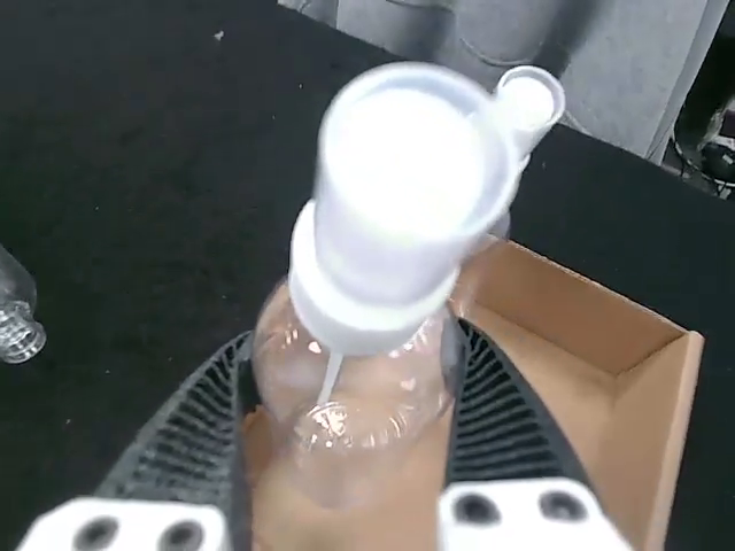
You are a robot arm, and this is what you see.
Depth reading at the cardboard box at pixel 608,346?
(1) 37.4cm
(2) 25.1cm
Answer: 2
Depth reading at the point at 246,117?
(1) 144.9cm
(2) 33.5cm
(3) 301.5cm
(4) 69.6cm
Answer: 2
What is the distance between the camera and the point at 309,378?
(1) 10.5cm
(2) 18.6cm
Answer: 1
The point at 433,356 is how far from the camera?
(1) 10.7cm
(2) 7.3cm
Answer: 1
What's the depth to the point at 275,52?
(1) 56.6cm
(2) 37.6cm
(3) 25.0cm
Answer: 2
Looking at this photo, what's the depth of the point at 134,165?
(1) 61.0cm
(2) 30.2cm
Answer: 2
